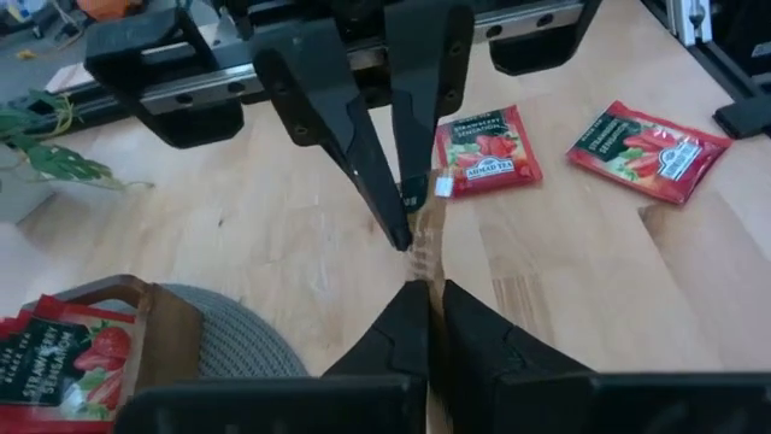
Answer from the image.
Question: Does dragging the red tea packet @ (x=65, y=355) rightward take it away from the middle of the image?
[A] no [B] yes
Answer: [A] no

Question: If someone wants to set a spoon beside the red strawberry packet @ (x=657, y=156) on the side opposite the gripper, which side, right or left, in the camera's view should they use?
[A] left [B] right
Answer: [B] right

Question: To push the red strawberry packet @ (x=657, y=156) off the farther of the photo's left and right edges, which side of it do I poke, right or left?
[A] right [B] left
Answer: [A] right

